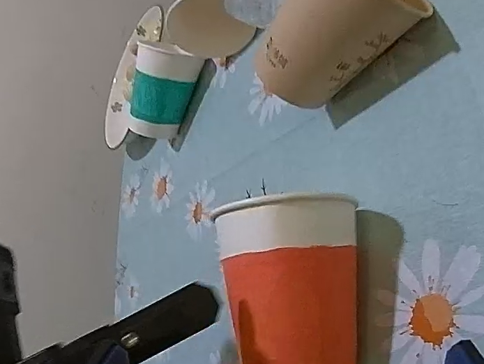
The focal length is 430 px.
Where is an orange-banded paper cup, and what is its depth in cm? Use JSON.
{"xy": [289, 250], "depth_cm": 17.8}
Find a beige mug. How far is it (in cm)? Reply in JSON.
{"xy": [351, 4], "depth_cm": 17.3}
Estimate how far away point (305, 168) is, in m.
0.265
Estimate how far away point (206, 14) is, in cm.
31.7
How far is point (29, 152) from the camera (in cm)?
74.1
